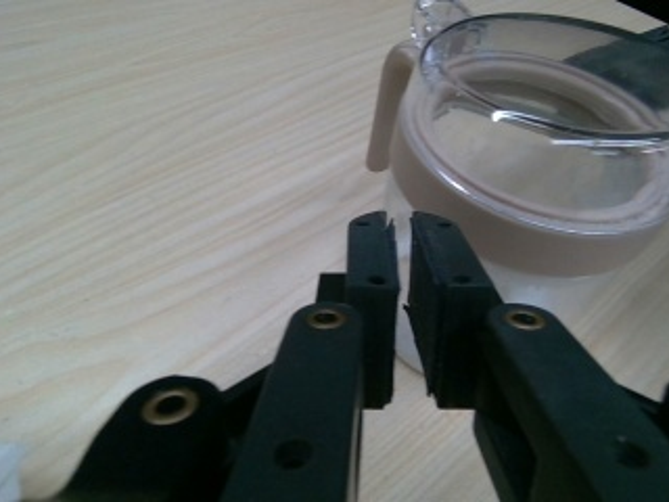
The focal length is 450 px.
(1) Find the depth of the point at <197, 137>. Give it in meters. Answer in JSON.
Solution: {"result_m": 0.253}
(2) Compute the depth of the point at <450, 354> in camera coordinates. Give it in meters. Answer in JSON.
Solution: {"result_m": 0.079}
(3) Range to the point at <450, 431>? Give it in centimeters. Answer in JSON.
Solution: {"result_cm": 15.8}
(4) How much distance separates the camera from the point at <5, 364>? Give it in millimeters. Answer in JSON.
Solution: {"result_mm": 168}
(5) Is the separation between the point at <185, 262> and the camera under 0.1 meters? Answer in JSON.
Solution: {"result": false}
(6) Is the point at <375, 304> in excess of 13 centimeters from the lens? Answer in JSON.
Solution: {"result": false}
